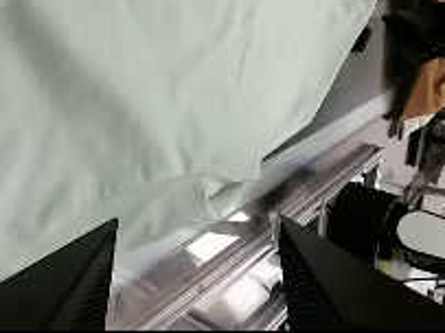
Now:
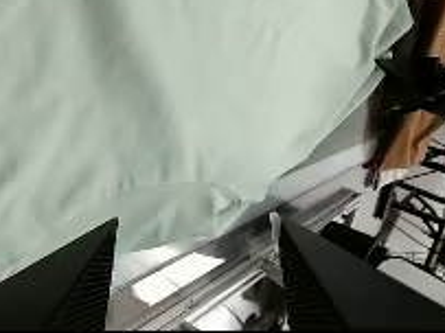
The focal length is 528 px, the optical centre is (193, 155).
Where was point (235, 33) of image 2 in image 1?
[201, 23]
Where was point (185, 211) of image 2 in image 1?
[177, 203]
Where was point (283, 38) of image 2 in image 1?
[259, 15]
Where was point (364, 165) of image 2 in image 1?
[385, 116]
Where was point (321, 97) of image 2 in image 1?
[316, 63]
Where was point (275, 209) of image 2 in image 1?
[283, 180]
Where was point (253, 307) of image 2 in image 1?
[274, 277]
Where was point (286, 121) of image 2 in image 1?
[278, 95]
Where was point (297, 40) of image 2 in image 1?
[276, 13]
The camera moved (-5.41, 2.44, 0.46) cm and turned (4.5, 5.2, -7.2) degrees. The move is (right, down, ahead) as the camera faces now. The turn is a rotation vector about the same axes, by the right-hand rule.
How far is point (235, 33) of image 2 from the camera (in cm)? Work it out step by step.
In image 1: (201, 23)
Lens distortion: small
Corrected for the turn = (201, 23) rotated by (-4.5, -5.2, 7.2) degrees = (167, 65)
Disparity in x = 167 − 235 = -68 px
Pixels from centre = 167 − 193 = -26 px
Depth = (focal length × move right − pixels from centre × move ahead) ÷ disparity = (528 × (-5.41) − (-26) × 0.46) ÷ (-68) = (-2856.48 − (-11.96)) ÷ (-68) = -2844.52 ÷ (-68) = 41.8 cm
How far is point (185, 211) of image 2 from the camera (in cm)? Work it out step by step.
In image 1: (177, 203)
Lens distortion: small
Corrected for the turn = (177, 203) rotated by (-4.5, -5.2, 7.2) degrees = (120, 240)
Disparity in x = 120 − 185 = -65 px
Pixels from centre = 120 − 193 = -73 px
Depth = (focal length × move right − pixels from centre × move ahead) ÷ disparity = (528 × (-5.41) − (-73) × 0.46) ÷ (-65) = (-2856.48 − (-33.58)) ÷ (-65) = -2822.9 ÷ (-65) = 43.4 cm
